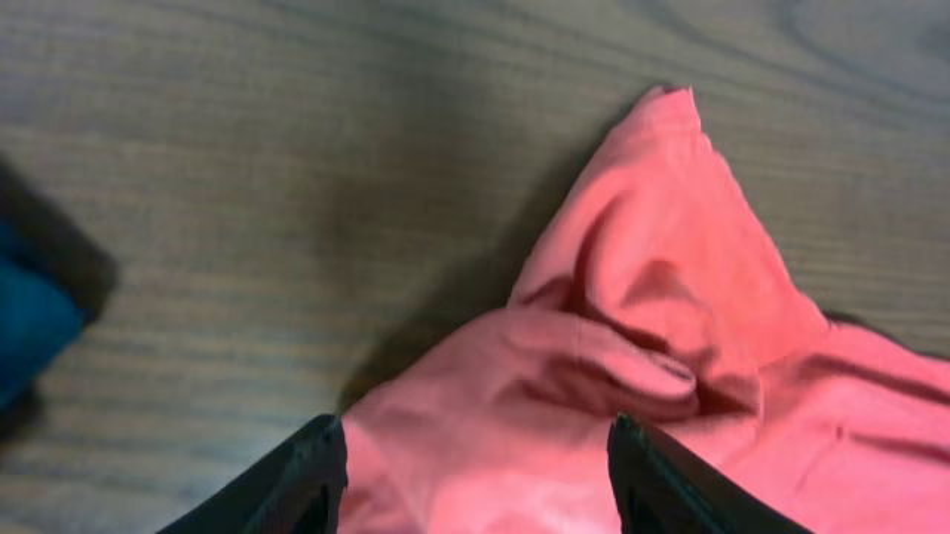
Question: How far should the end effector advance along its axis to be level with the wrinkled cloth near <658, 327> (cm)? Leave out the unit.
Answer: 7.7

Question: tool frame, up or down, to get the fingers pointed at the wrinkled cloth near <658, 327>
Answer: down

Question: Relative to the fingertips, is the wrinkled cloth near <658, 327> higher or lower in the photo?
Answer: higher

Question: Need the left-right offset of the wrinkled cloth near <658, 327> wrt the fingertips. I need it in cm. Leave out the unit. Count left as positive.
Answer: -6.6

